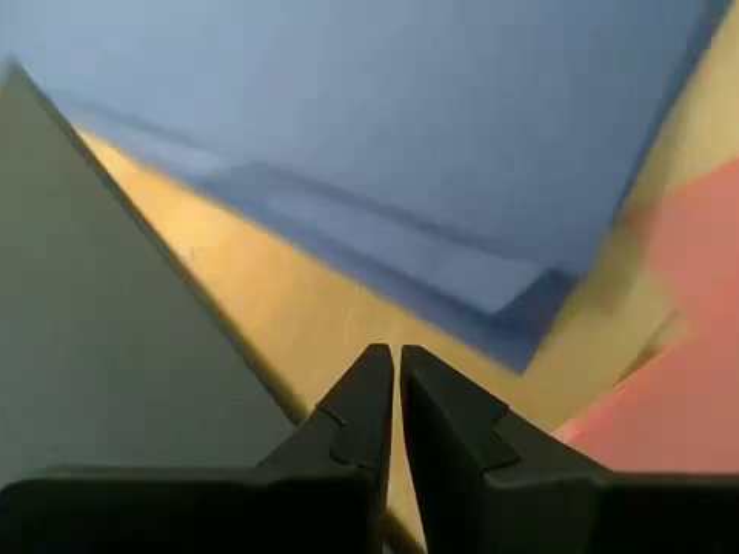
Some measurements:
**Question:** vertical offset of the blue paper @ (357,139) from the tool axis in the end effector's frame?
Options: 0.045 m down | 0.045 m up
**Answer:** 0.045 m up

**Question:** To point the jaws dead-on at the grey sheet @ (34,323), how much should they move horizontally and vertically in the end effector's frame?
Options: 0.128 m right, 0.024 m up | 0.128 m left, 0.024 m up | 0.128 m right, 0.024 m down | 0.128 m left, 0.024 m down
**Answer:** 0.128 m left, 0.024 m down

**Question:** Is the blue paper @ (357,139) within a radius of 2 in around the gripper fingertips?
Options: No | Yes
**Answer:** No

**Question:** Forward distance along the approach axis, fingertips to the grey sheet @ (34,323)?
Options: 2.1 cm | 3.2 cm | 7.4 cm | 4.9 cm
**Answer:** 7.4 cm

